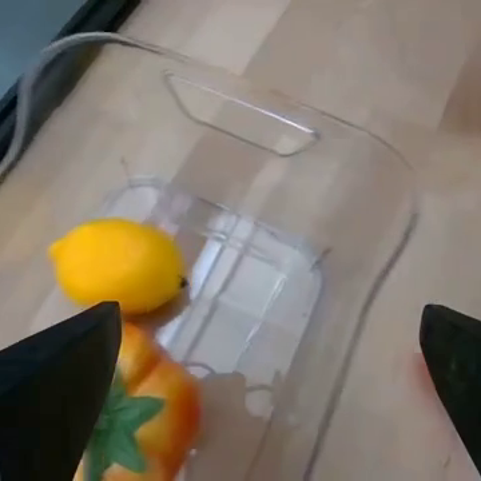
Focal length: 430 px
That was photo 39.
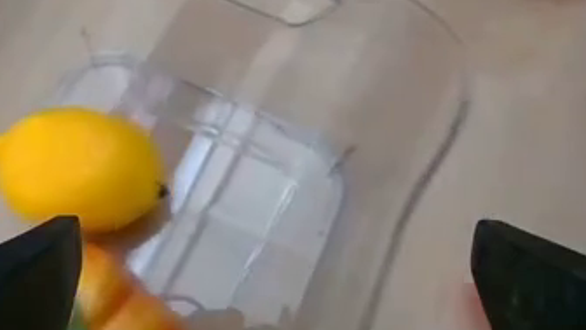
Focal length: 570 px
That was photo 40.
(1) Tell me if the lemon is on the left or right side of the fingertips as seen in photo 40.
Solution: left
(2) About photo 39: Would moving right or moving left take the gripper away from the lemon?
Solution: right
